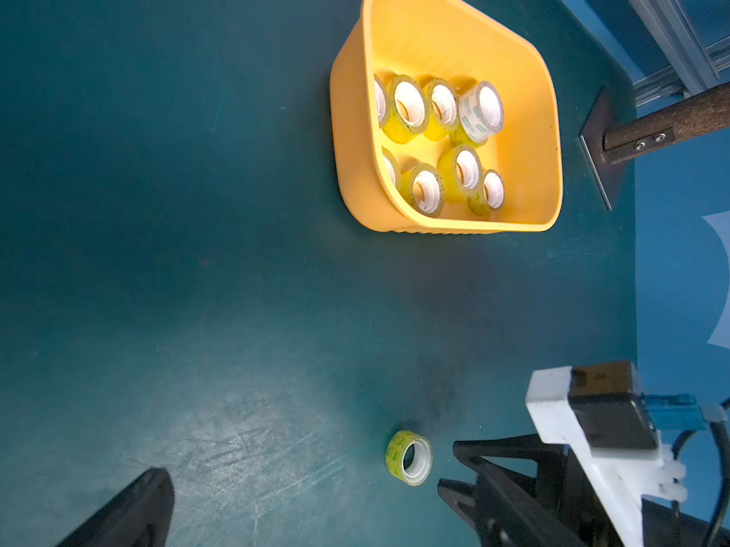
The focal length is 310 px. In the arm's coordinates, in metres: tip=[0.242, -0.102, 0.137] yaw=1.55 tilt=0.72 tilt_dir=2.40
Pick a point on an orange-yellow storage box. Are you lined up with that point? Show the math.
Orange-yellow storage box: at (358, 143)
Going straight down, the gripper lands at: (228, 383)
Gap right in the image ≈ 0.070 m
Gap up in the image ≈ 0.147 m
Image right, in the arm's axes = (cos(yaw), sin(yaw)) = (cos(1.55), sin(1.55)) = (0.021, 1.000)
Image up, in the arm's axes = (-sin(yaw), cos(yaw)) = (-1.000, 0.021)
Move = gap right × image right + gap up × image up = 0.070 × (0.021, 1.000) + 0.147 × (-1.000, 0.021) = (-0.146, 0.073) m
New position = tip + move = (0.242, -0.102) + (-0.146, 0.073) = (0.096, -0.029) m
Length of the move = √((-0.146)² + 0.073²) = 0.163 m
Lined up (within 0.02 m)? 0.163 ≥ 0.02, so no
